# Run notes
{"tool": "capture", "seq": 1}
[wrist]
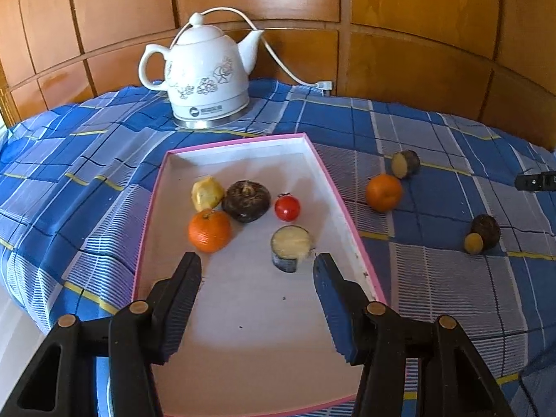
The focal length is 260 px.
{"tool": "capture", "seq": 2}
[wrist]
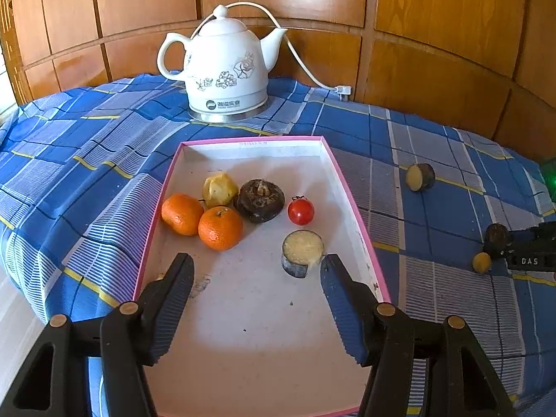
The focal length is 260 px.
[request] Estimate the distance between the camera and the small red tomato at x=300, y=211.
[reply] roughly 9 inches
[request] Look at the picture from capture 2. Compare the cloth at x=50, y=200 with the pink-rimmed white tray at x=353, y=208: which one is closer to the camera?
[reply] the pink-rimmed white tray
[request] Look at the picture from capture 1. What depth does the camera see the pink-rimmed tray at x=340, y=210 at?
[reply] roughly 9 inches
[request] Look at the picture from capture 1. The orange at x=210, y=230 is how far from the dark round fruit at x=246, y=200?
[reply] roughly 2 inches
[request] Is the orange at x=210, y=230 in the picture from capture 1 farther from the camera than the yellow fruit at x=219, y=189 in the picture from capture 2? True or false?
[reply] false
